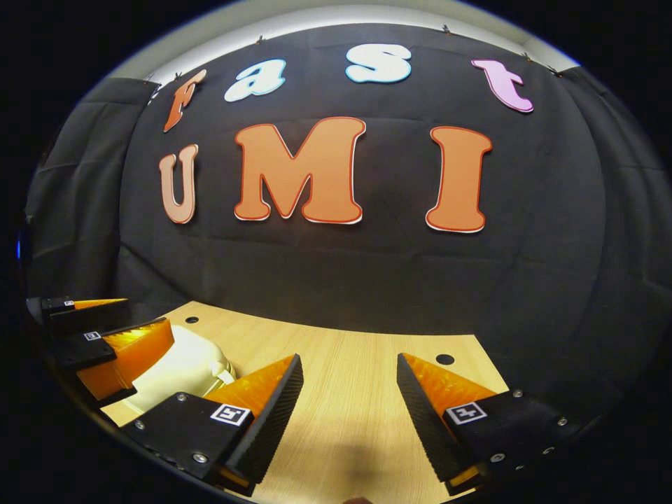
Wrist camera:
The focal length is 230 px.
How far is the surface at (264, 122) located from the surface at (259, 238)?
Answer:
That's roughly 38.7 centimeters.
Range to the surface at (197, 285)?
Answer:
Looks like 75.6 centimeters.
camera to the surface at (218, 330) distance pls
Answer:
It's about 63.1 centimeters away.
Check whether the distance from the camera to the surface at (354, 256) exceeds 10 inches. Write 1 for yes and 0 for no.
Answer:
1
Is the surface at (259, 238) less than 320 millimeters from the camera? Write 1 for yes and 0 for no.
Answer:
0
